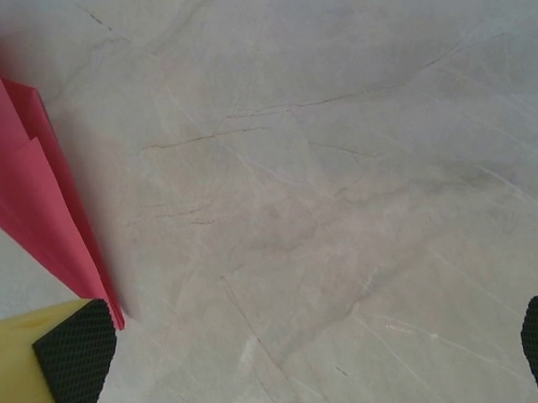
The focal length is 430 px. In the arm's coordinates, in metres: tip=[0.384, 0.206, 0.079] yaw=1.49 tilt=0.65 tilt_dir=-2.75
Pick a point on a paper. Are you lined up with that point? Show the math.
Paper: pixel (22, 182)
Spot straight below the gripper: (377, 273)
Gap right in the picture ≈ -0.173 m
Gap up in the picture ≈ 0.038 m
Picture right, in the arm's axes = (cos(yaw), sin(yaw)) = (cos(1.49), sin(1.49)) = (0.081, 0.997)
Picture up, in the arm's axes = (-sin(yaw), cos(yaw)) = (-0.997, 0.081)
Move = gap right · picture right + gap up · picture up = -0.173 · (0.081, 0.997) + 0.038 · (-0.997, 0.081) = (-0.052, -0.169) m
Target = tip + move = (0.384, 0.206) + (-0.052, -0.169) = (0.332, 0.037) m
Distance to move = √((-0.052)² + (-0.169)²) = 0.177 m
Lined up (within 0.02 m)? 0.177 ≥ 0.02, so no
